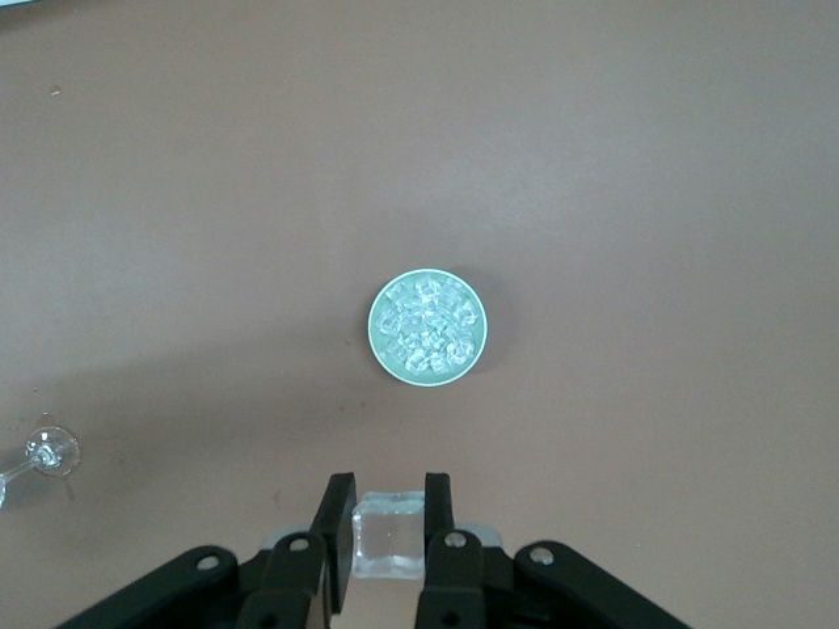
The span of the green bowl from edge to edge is 13.6 centimetres.
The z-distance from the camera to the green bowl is 59.7 centimetres.
